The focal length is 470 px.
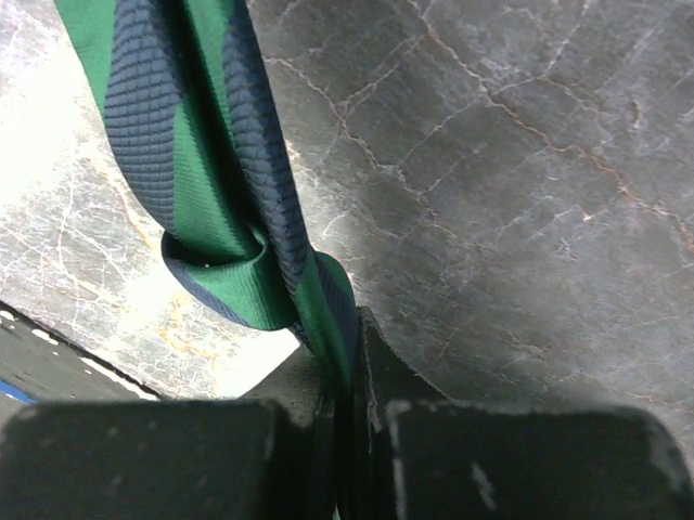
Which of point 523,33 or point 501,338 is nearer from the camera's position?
point 523,33

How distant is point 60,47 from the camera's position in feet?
0.388

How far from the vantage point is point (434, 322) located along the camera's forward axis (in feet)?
0.534

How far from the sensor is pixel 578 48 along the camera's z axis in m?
0.101

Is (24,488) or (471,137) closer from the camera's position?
(24,488)

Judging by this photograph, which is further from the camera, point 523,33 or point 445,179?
point 445,179

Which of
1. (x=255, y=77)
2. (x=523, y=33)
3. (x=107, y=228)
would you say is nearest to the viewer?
(x=255, y=77)

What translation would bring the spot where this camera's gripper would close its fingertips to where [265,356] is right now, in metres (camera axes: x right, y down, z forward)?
(-0.033, 0.022, 0.041)

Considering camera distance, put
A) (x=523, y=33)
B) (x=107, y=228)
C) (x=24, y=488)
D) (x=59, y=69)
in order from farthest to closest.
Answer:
(x=107, y=228), (x=59, y=69), (x=523, y=33), (x=24, y=488)

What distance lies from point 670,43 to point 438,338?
10.8 centimetres

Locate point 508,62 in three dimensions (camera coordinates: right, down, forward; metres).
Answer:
(0.036, -0.045, 0.105)

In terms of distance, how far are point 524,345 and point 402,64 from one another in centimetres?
10.6

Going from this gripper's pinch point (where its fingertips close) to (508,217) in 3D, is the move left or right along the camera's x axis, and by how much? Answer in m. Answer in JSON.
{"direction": "right", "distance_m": 0.045}

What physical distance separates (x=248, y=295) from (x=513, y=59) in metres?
0.078

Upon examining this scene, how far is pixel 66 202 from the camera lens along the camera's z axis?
0.152 metres

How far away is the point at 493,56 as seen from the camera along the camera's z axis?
0.105 metres

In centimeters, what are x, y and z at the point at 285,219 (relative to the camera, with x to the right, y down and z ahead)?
(-1.0, -0.7, 7.9)

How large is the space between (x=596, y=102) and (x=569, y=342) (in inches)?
3.37

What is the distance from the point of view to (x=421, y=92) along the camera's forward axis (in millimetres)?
112

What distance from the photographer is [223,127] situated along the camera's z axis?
7.7 cm

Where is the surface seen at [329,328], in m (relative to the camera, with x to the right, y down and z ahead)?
(-0.004, 0.014, 0.094)

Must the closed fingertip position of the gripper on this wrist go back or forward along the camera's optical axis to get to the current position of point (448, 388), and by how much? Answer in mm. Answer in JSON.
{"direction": "forward", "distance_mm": 37}

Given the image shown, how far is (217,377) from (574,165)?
6.38 inches

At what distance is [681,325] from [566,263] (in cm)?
4.7

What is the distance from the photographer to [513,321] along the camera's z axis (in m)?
0.157

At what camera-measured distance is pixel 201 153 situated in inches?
3.08

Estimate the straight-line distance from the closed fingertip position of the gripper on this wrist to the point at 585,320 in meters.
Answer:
0.078
